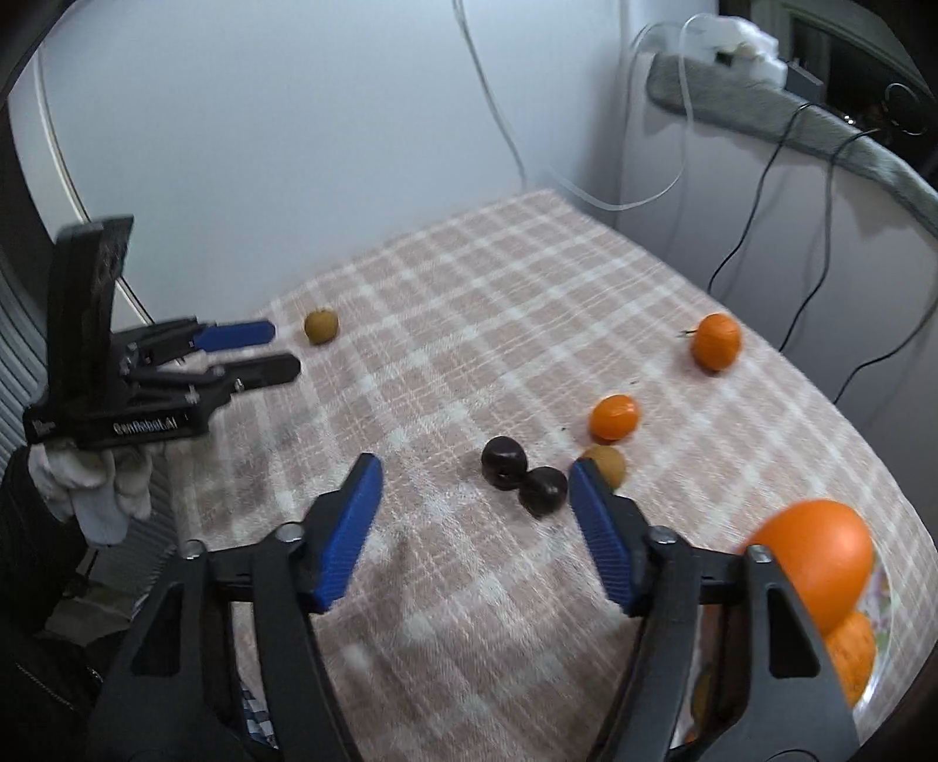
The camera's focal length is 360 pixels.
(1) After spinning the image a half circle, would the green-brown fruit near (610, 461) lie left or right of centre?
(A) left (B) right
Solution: A
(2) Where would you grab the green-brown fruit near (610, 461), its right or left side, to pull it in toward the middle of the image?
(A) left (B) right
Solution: A
